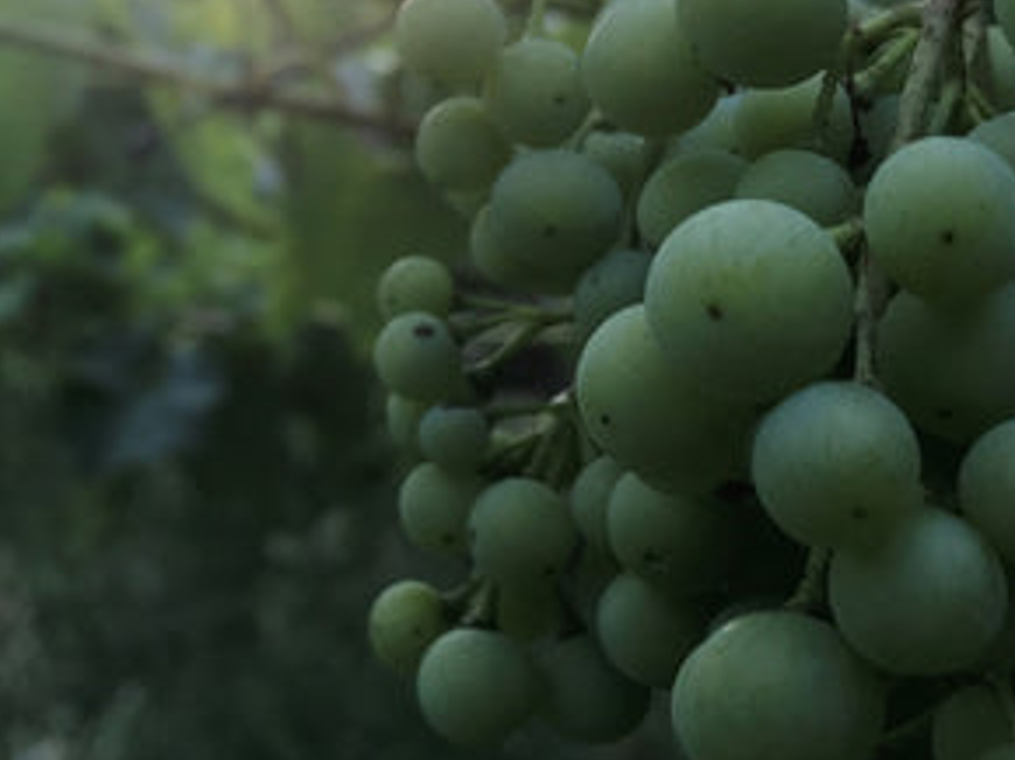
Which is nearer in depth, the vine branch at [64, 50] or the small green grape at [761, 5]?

It looks like the small green grape is nearer.

